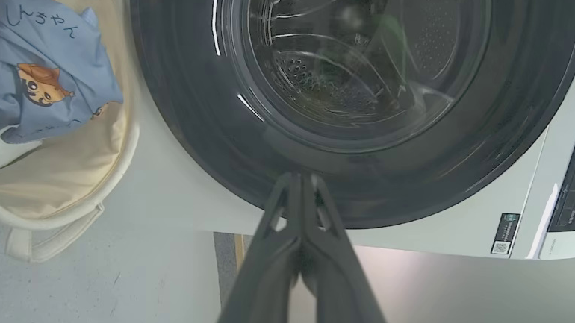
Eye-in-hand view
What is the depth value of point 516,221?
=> 0.479 m
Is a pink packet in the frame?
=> nope
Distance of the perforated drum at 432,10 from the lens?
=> 0.410 m
